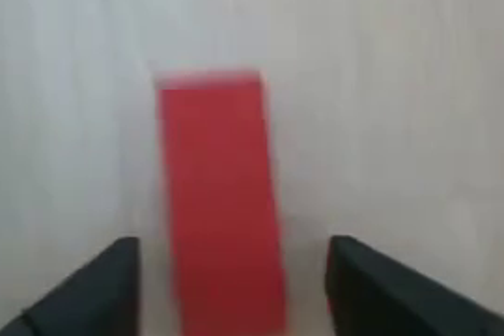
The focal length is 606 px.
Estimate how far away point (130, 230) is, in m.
0.110
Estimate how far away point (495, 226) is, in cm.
11.1
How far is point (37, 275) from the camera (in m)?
0.108
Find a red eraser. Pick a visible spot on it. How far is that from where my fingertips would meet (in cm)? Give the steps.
Where the fingertips would meet: at (238, 267), depth ≈ 11.0 cm
Red eraser: at (224, 205), depth ≈ 11.0 cm
Ahead = object depth − fingertip depth = 11.0 − 11.0 = 0.0 cm
Right of the fingertips ≈ -0.2 cm
Down from the fingertips ≈ -1.1 cm
Distance = √(ahead² + right² + down²) = √(0.0² + (-0.2)² + (-1.1)²) = 1.1 cm
